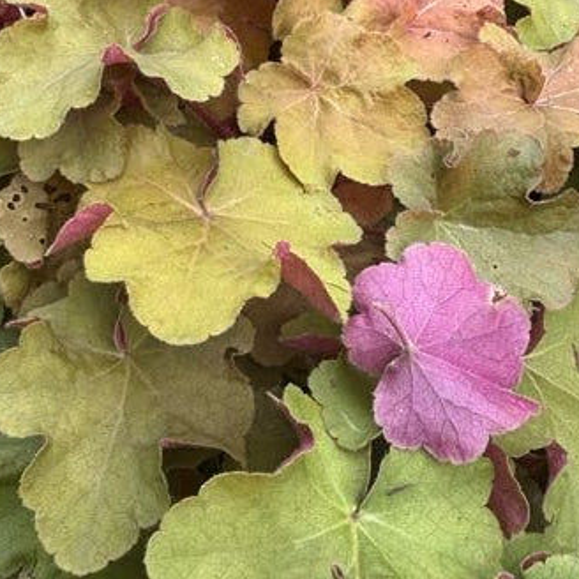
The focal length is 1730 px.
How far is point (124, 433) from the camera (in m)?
0.637
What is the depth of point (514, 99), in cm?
71.0
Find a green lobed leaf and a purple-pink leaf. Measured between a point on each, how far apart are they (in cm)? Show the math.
Green lobed leaf: at (334, 567), depth ≈ 59.2 cm
Purple-pink leaf: at (438, 352), depth ≈ 62.5 cm
Difference in the image plane ≈ 7.8 cm
Depth difference = 62.5 - 59.2 = 3.3 cm
Straight-line distance = √(difference in the image plane² + depth difference²) = √(7.8² + 3.3²) = 8.5 cm
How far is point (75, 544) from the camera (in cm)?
61.7
